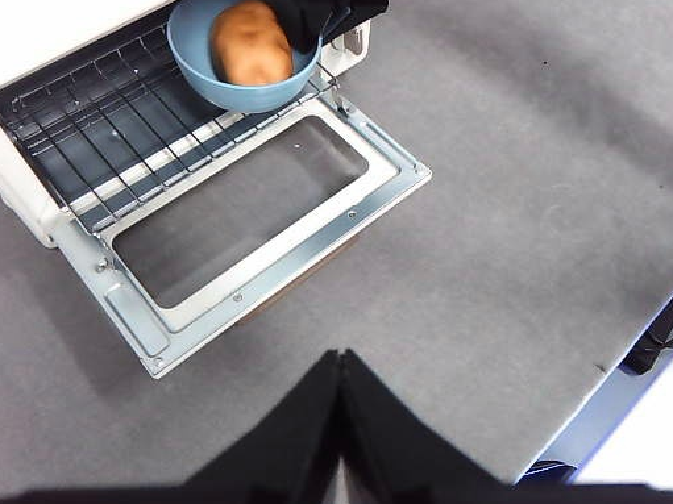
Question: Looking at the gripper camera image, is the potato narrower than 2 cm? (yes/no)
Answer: no

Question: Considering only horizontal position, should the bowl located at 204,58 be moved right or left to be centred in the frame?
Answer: right

